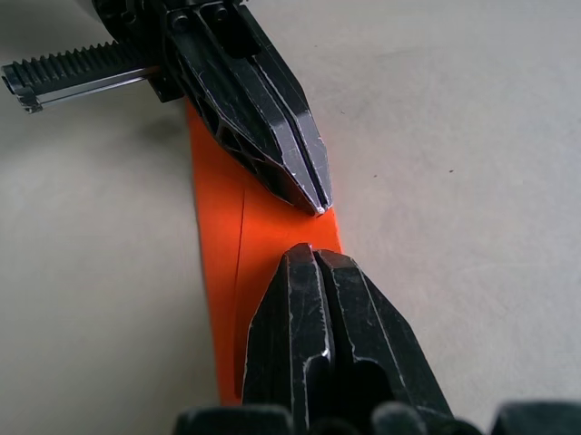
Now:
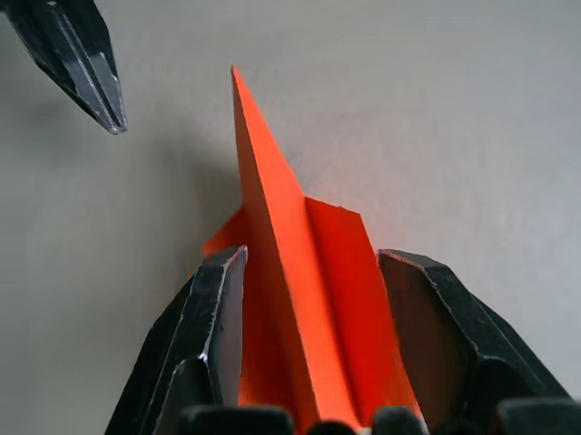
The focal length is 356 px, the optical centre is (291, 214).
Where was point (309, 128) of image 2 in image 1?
[305, 75]
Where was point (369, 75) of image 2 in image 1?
[368, 27]
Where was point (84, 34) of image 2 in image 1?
moved
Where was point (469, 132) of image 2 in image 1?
[493, 66]
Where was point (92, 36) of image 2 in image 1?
moved
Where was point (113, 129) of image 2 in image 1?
moved
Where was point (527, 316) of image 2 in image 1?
out of view
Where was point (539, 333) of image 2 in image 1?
out of view
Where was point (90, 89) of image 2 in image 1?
moved
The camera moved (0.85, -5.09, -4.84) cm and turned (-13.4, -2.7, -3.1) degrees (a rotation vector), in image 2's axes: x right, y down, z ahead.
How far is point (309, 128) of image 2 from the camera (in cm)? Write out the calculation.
Same point in image 1: (305, 75)
Lens distortion: small
With the camera's turn undone = (305, 75) rotated by (13.4, 2.7, 3.1) degrees = (336, -32)
Disparity in y = -32 - 128 = -160 px
Pixels from centre = -32 - 214 = -246 px
Depth = (focal length * move down - pixels from centre * move ahead) / disparity = (356 * (-5.09) - (-246) * (-4.84)) / (-160) = (-1812.04 - 1190.64) / (-160) = -3002.68 / (-160) = 18.8 cm
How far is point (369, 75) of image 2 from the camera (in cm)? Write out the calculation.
Same point in image 1: (368, 27)
Lens distortion: small
With the camera's turn undone = (368, 27) rotated by (13.4, 2.7, 3.1) degrees = (415, -94)
Disparity in y = -94 - 75 = -169 px
Pixels from centre = -94 - 214 = -308 px
Depth = (focal length * move down - pixels from centre * move ahead) / disparity = (356 * (-5.09) - (-308) * (-4.84)) / (-169) = (-1812.04 - 1490.72) / (-169) = -3302.76 / (-169) = 19.5 cm
